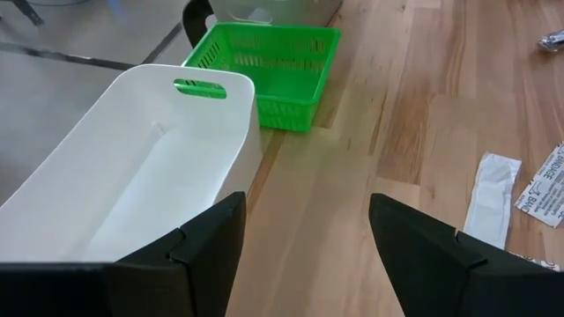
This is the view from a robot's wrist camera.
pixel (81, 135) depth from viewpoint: 9.2 inches
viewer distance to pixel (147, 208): 10.7 inches
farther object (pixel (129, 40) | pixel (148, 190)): pixel (129, 40)
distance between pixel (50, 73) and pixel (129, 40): 23.9 inches
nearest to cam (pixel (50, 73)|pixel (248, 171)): pixel (248, 171)
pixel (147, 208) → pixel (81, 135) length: 3.4 inches
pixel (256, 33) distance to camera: 13.4 inches
